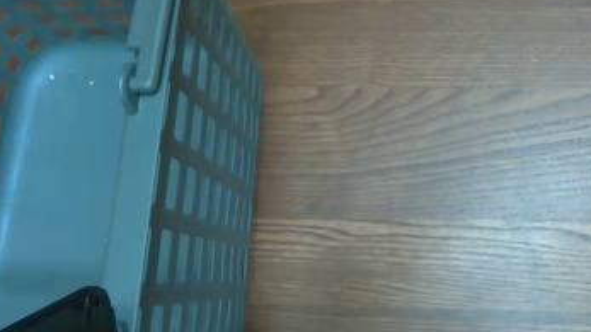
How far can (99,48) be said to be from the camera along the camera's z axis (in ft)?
1.85

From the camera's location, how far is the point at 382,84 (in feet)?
1.66

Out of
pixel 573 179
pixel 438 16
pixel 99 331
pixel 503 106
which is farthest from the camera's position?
pixel 438 16

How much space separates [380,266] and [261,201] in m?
0.12

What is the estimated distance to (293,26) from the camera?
54.3 centimetres

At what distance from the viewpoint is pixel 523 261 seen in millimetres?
443

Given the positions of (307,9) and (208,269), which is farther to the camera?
(307,9)

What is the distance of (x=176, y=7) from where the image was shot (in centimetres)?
25.0

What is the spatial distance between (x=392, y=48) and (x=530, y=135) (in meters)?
0.15

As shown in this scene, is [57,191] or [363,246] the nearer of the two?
[363,246]

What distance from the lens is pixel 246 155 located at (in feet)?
1.47

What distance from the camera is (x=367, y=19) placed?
525 millimetres

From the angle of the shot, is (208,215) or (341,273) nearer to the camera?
(208,215)

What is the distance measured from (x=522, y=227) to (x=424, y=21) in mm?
212

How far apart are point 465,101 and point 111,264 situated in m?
0.35

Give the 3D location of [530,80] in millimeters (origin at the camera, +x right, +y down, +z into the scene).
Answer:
(213, -77, 472)

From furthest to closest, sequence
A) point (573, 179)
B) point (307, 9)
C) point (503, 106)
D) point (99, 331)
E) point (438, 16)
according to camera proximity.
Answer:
point (307, 9)
point (438, 16)
point (503, 106)
point (573, 179)
point (99, 331)

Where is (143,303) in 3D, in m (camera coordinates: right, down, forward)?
(-0.055, 0.051, 0.224)

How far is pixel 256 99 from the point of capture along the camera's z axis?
18.91 inches

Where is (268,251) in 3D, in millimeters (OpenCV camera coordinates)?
(-21, 73, 501)

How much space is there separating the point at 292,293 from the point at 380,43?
24.1 cm

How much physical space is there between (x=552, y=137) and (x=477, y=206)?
0.09 metres

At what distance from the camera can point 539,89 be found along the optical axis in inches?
18.42
